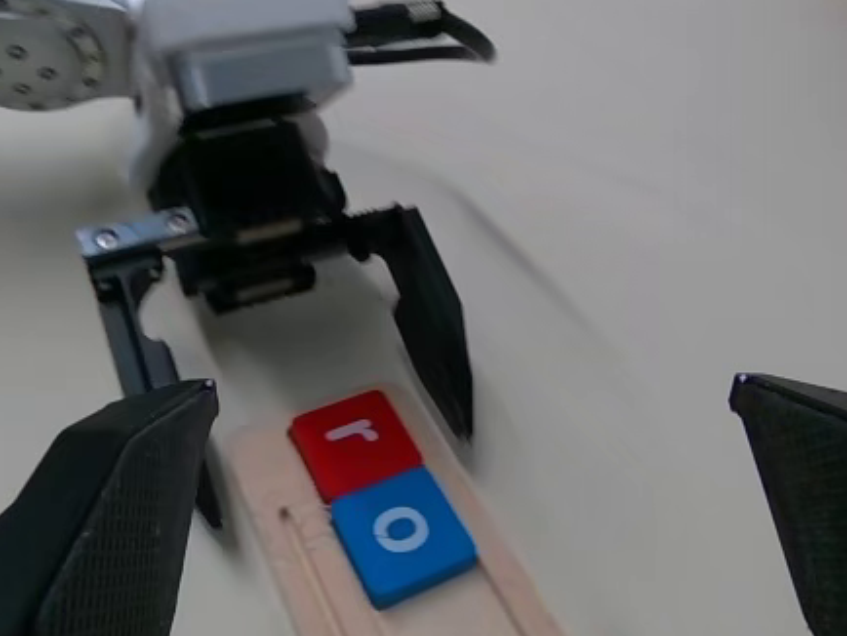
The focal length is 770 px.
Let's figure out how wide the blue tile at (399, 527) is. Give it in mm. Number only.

30

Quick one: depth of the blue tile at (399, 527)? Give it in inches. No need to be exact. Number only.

8

